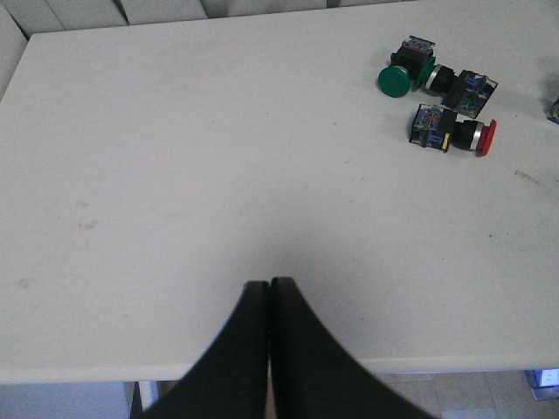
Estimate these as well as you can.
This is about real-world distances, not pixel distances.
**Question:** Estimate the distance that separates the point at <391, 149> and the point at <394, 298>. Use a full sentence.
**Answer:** distance from the point at <391, 149> to the point at <394, 298> is roughly 0.160 m

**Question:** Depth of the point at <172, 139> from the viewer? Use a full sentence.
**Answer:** From the lens, the point at <172, 139> is about 0.488 m away.

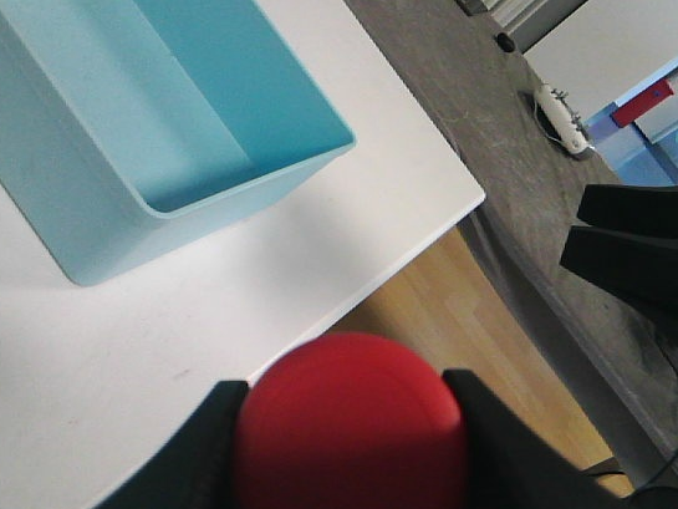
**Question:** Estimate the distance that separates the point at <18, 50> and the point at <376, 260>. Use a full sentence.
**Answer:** distance from the point at <18, 50> to the point at <376, 260> is roughly 0.346 m

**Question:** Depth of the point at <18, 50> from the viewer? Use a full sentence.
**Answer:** From the lens, the point at <18, 50> is about 0.332 m away.

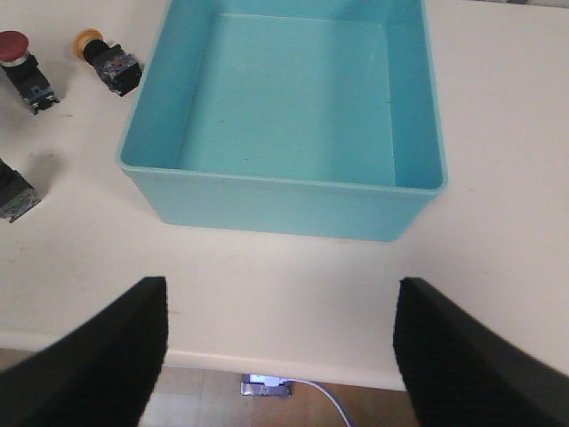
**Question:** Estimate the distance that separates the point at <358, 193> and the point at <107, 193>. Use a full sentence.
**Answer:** distance from the point at <358, 193> to the point at <107, 193> is roughly 0.243 m

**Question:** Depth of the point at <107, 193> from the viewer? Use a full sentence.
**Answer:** From the lens, the point at <107, 193> is about 0.417 m away.

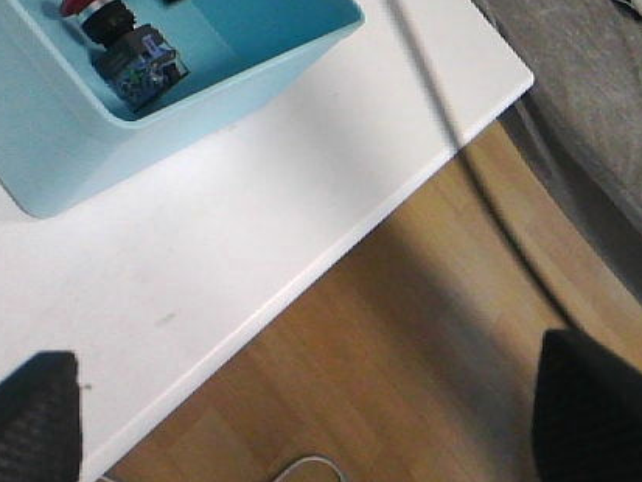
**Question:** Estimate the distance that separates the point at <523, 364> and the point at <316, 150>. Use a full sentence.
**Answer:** distance from the point at <523, 364> to the point at <316, 150> is roughly 1.235 m

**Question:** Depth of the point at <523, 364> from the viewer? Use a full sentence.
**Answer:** From the lens, the point at <523, 364> is about 1.641 m away.

